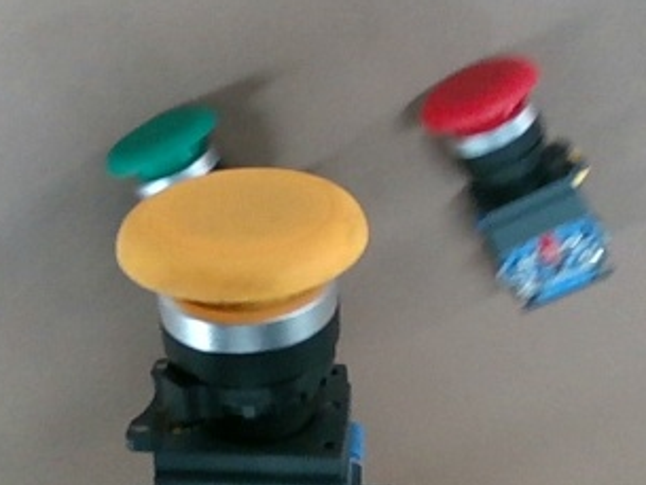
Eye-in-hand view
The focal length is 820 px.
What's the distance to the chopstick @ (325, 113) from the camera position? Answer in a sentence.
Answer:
This photo doesn't show any chopstick.
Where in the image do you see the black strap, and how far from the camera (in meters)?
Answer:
The camera can't see the black strap from here.
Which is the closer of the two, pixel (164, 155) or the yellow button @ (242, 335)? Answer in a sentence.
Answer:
The nearer one is the yellow button @ (242, 335).
